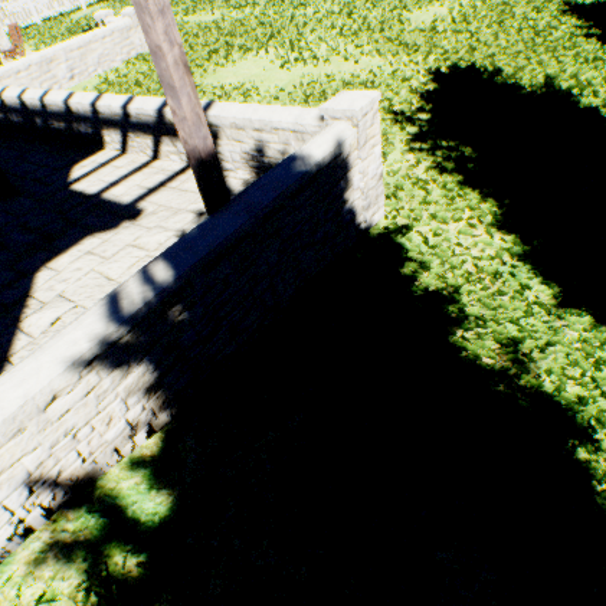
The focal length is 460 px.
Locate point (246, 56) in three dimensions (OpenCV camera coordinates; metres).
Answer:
(-1.35, -5.86, 11.07)

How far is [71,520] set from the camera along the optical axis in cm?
293

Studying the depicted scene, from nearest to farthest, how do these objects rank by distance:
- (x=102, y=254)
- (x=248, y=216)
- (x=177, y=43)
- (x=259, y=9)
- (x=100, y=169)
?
(x=177, y=43) < (x=248, y=216) < (x=102, y=254) < (x=100, y=169) < (x=259, y=9)

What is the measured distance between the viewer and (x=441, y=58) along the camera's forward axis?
30.8 ft

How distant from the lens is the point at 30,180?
23.6 feet

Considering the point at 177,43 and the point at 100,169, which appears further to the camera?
the point at 100,169

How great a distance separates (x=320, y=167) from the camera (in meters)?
4.18

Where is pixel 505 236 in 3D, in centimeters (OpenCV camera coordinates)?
(241, -79, 558)

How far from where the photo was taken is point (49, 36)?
1870 centimetres

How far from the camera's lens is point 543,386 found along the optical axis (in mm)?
3918

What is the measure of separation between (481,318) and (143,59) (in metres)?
11.4

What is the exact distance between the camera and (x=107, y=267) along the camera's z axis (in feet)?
16.1

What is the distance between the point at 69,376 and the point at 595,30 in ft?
38.9

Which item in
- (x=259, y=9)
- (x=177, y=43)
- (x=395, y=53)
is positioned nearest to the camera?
(x=177, y=43)

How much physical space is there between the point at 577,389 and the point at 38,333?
4782 millimetres

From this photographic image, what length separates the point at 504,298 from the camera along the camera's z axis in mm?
4795

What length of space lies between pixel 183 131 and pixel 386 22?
10.2 m

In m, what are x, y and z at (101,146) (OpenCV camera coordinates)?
(-3.37, -2.61, 7.63)

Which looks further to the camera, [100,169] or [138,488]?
[100,169]

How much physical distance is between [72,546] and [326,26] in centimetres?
1272

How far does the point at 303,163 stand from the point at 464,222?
105 inches

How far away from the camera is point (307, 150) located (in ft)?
13.7

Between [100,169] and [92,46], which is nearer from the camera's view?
[100,169]
